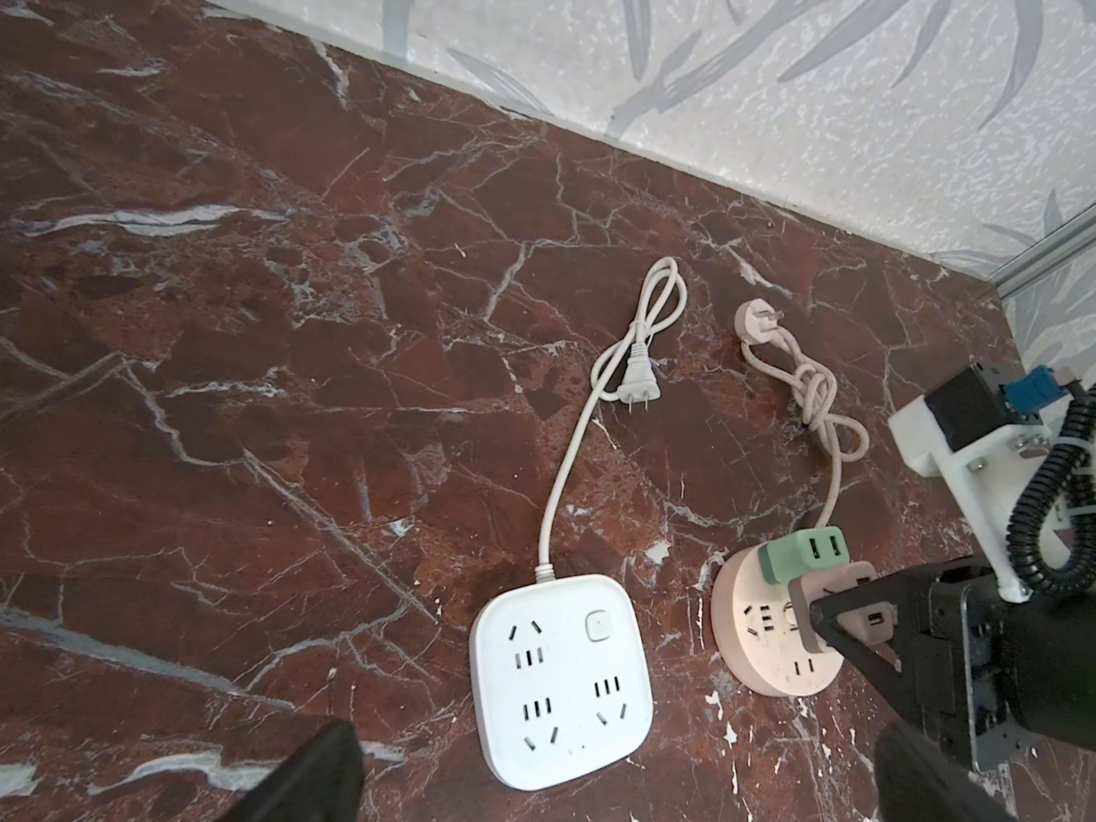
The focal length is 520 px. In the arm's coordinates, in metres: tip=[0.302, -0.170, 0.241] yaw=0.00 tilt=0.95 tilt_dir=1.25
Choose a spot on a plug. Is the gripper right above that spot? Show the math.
Plug: pixel (840, 587)
Where the gripper would land: (448, 726)
Gap right in the image ≈ 0.193 m
Gap up in the image ≈ 0.066 m
Image right, in the arm's axes = (cos(yaw), sin(yaw)) = (cos(0.00), sin(0.00)) = (1.000, 0.000)
Image up, in the arm's axes = (-sin(yaw), cos(yaw)) = (0.000, 1.000)
Move = gap right * image right + gap up * image up = 0.193 * (1.000, 0.000) + 0.066 * (0.000, 1.000) = (0.193, 0.066) m
Target = tip + move = (0.302, -0.170) + (0.193, 0.066) = (0.495, -0.104) m
Length of the move = sqrt(0.193^2 + 0.066^2) = 0.204 m
Lined up (within 0.02 m)? 0.204 >= 0.02, so no
